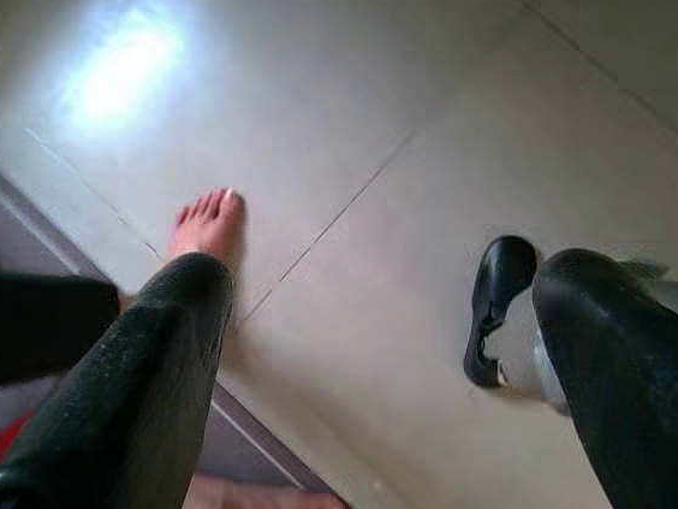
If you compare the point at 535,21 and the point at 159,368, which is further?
the point at 535,21

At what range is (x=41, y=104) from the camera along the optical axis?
2.383 feet

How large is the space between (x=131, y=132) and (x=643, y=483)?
743 millimetres

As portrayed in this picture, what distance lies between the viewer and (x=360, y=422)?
655 mm

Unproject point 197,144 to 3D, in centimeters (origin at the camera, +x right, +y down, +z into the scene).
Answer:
(-19.4, -15.0, 68.0)

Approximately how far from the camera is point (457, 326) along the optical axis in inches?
24.83

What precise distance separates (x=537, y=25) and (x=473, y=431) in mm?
514

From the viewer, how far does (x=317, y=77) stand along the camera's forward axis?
2.111 ft

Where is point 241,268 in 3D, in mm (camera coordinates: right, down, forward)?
(-134, 20, 677)

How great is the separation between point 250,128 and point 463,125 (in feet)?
0.919

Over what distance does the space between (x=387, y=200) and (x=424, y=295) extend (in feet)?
0.436

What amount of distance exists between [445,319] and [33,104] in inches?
26.29

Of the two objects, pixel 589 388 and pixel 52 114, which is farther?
pixel 52 114

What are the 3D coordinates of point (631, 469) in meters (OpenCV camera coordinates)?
(0.042, 0.031, 0.068)

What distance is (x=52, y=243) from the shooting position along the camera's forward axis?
718mm

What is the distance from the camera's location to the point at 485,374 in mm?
595

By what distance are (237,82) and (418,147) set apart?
260 mm

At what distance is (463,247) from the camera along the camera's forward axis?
24.59 inches

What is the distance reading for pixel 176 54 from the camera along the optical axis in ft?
2.234

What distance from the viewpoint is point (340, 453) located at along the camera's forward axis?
659 millimetres
